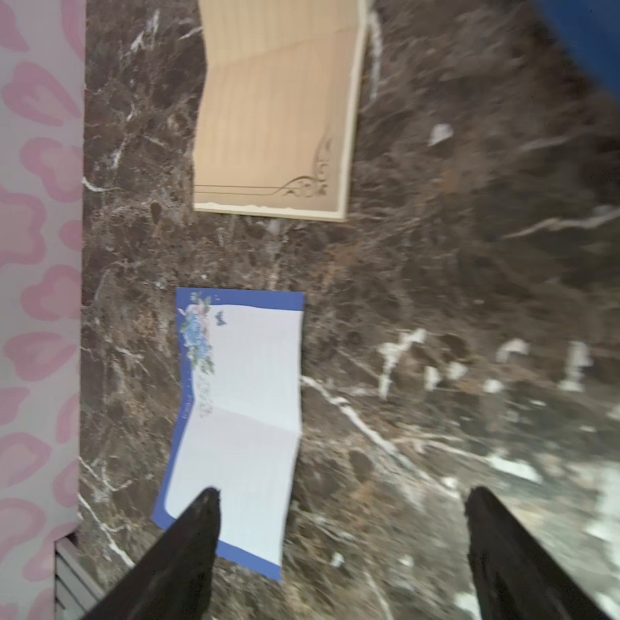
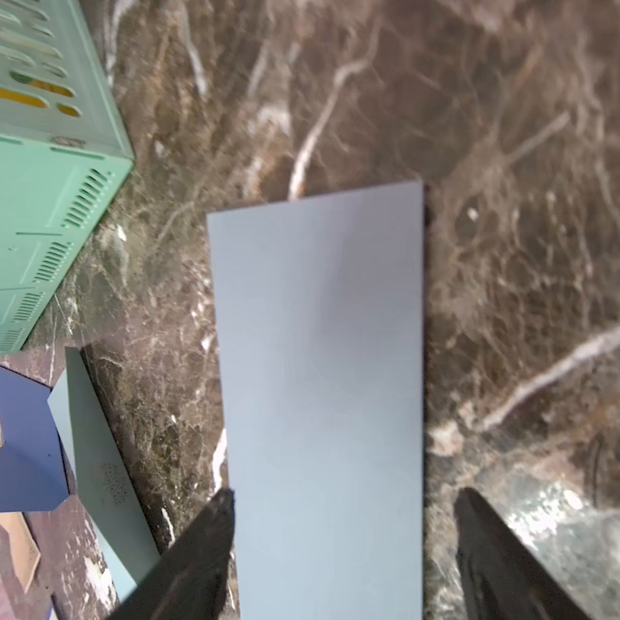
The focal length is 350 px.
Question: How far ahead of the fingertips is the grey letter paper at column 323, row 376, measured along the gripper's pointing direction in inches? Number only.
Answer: 2.4

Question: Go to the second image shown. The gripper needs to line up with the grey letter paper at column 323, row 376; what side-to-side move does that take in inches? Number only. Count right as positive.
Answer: -0.4

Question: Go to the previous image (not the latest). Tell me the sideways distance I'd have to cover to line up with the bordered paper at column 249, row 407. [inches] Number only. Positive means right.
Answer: -2.7

